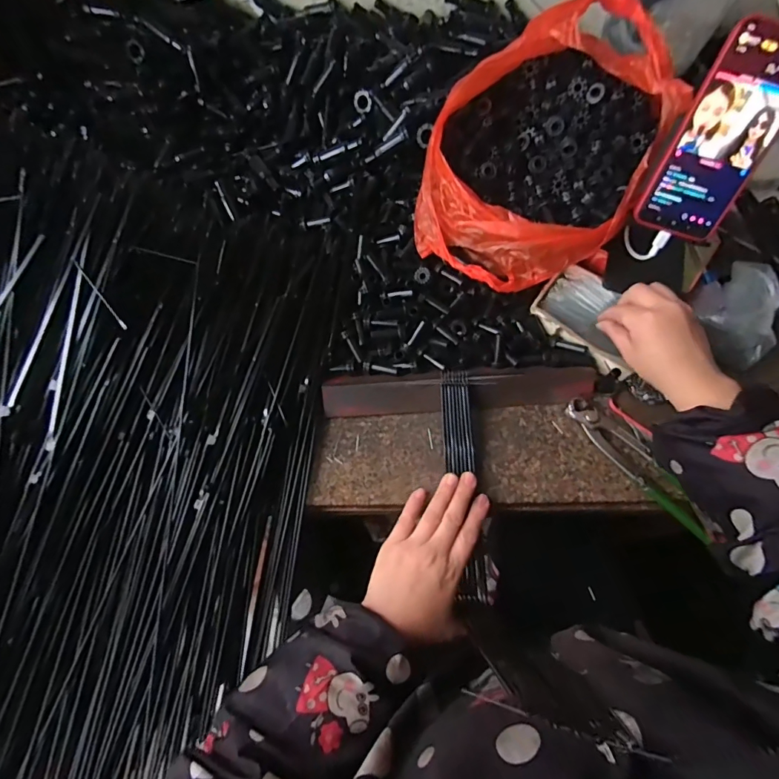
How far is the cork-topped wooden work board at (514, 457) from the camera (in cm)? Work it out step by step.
Endpoints: (307, 501), (651, 499)
True size ~ 35.2 cm
Apparent size = sqrt((651 - 307)**2 + (501 - 499)**2) = 344 px
Focal length ~ 440 px
Depth = focal length * true size / apparent size = 440 * 35.2 / 344 = 45.0 cm
